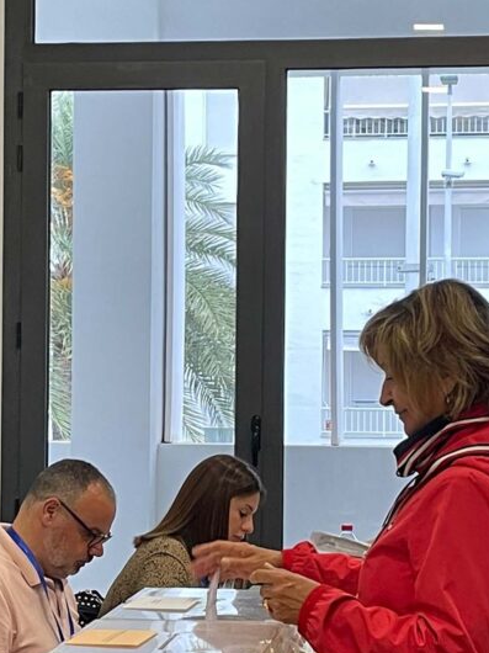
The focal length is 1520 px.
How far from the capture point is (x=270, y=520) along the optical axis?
5.12 meters

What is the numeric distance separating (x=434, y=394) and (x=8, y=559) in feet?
3.79

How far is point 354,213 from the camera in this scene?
5.17 metres

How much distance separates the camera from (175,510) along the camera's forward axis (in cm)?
365

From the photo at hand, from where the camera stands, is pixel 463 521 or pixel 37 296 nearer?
pixel 463 521

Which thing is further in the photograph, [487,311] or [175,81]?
[175,81]

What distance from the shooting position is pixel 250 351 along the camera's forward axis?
16.8 feet

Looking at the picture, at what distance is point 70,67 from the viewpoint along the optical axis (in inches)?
204

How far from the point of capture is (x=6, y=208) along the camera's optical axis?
17.0ft

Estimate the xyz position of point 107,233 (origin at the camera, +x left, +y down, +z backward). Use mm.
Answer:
(468, -318, -5205)

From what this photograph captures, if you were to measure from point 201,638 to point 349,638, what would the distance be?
0.72 feet

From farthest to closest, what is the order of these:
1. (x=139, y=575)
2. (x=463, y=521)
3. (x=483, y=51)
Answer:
(x=483, y=51), (x=139, y=575), (x=463, y=521)

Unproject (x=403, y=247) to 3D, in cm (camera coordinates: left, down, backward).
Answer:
(-54, -27, -517)

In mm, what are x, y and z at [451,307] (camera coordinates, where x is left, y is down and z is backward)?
(-315, -29, -2327)

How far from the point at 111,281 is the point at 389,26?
49.9 inches

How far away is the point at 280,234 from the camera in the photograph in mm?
5136

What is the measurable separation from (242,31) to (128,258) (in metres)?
0.85

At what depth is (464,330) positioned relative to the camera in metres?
2.32

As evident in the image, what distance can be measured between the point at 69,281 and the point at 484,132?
58.9 inches

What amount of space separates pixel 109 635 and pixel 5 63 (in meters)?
3.33

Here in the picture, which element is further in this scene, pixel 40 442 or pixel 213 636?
pixel 40 442

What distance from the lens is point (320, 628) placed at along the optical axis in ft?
7.28

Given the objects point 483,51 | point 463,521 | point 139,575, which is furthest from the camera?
point 483,51
